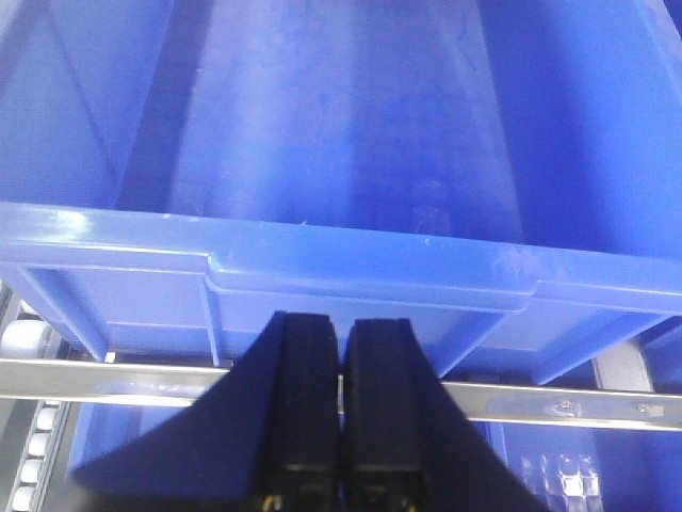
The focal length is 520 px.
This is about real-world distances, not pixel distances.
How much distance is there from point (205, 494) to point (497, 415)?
12.97 inches

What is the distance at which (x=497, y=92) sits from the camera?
49.0 centimetres

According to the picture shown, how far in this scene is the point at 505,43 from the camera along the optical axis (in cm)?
48.4

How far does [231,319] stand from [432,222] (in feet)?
0.667

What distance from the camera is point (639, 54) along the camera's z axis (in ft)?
0.977

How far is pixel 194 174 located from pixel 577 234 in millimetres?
274

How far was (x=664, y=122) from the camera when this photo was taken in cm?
27.6

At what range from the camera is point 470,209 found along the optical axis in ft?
1.383

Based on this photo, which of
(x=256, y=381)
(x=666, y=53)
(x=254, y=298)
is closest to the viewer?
(x=256, y=381)

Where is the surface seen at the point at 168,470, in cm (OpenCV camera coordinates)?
(-1.9, 2.8, 6.2)

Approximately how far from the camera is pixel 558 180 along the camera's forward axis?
0.375m

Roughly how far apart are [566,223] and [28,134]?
0.325 meters

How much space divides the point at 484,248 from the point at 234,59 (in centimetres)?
34.6

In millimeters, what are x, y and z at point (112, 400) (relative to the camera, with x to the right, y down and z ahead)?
(-132, 102, 323)

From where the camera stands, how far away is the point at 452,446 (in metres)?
0.077

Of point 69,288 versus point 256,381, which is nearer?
point 256,381

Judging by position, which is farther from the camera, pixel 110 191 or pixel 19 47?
pixel 110 191

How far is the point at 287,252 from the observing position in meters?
0.188

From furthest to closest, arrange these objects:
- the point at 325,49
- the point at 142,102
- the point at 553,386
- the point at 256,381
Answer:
the point at 325,49, the point at 142,102, the point at 553,386, the point at 256,381

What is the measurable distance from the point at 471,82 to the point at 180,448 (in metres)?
0.486

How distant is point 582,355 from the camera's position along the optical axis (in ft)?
0.958

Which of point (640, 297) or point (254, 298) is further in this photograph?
point (254, 298)

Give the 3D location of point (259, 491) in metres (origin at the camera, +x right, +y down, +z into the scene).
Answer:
(-0.009, 0.031, 0.064)
